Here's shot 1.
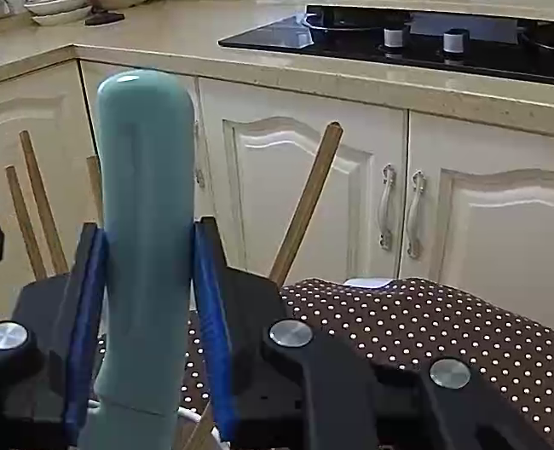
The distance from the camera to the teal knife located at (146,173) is 110 mm.
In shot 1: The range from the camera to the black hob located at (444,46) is 695 mm.
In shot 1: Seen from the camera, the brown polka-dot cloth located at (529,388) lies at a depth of 333 mm.
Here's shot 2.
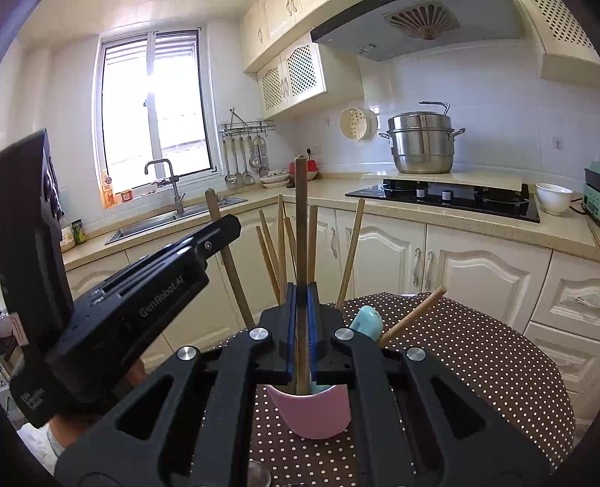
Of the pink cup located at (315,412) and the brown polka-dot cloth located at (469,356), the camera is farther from the brown polka-dot cloth.
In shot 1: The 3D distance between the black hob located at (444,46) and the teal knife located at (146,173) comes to 685 mm.
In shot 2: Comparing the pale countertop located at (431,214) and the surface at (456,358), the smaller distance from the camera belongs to the surface at (456,358).
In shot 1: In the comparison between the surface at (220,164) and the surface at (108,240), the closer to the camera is the surface at (108,240).
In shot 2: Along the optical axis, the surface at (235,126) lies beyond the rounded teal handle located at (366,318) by 1406 mm.
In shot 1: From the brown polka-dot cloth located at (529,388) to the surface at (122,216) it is 333 mm.
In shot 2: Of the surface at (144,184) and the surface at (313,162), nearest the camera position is the surface at (144,184).
